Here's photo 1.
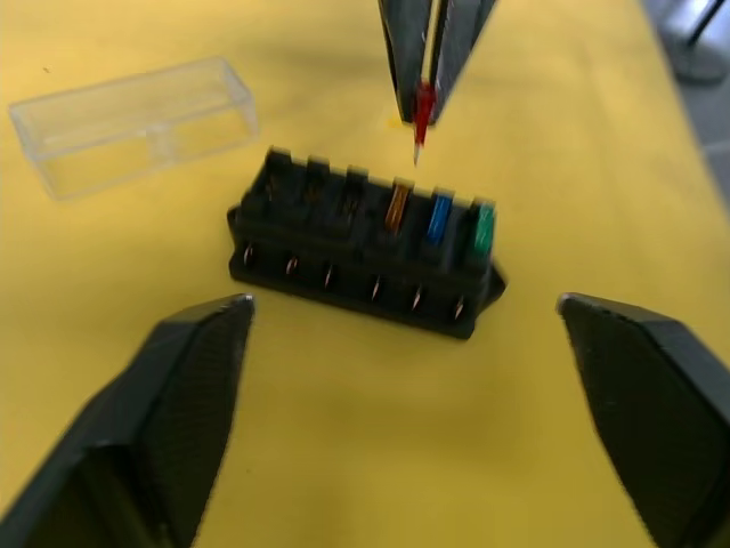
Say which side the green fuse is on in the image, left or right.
Right.
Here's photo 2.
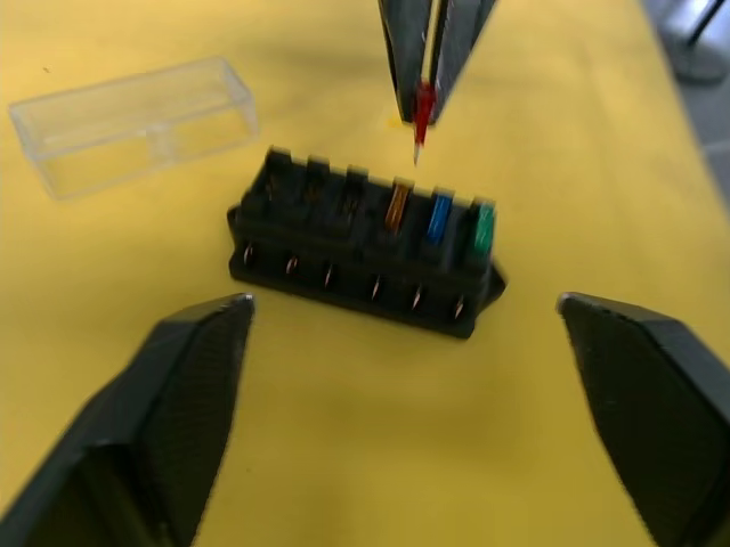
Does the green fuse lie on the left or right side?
Right.
